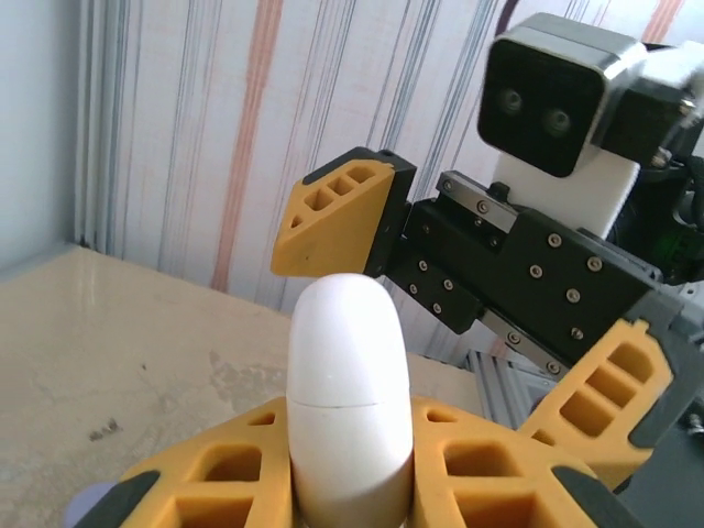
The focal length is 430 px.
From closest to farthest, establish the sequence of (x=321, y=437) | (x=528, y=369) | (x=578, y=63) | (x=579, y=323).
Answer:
(x=321, y=437)
(x=578, y=63)
(x=579, y=323)
(x=528, y=369)

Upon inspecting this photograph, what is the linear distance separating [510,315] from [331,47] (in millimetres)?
579

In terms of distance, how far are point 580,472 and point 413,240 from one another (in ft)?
0.512

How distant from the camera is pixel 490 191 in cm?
18.8

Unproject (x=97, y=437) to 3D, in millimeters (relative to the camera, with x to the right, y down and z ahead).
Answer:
(-251, 173, 426)

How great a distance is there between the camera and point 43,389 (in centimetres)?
45.8

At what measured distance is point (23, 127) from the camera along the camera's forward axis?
0.664m

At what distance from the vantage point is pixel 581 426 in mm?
116

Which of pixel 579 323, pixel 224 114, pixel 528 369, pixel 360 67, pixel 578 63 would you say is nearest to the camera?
pixel 578 63

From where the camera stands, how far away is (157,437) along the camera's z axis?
44.5 centimetres

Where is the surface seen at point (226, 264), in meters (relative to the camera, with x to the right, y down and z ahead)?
(-0.224, 0.001, 0.791)

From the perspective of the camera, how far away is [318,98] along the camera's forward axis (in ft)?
2.192

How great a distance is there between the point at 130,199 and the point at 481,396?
68.6 cm

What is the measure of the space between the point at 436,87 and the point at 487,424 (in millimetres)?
645

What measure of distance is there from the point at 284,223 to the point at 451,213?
0.081 metres

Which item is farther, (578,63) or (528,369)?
(528,369)

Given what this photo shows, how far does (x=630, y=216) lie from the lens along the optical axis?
240mm

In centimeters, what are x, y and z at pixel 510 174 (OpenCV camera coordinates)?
(6.8, -3.8, 18.0)

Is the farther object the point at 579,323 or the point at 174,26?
the point at 174,26

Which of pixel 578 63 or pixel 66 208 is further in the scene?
pixel 66 208

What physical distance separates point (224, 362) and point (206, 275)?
27.2cm

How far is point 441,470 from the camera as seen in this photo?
0.208 ft

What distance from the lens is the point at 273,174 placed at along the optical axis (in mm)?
720
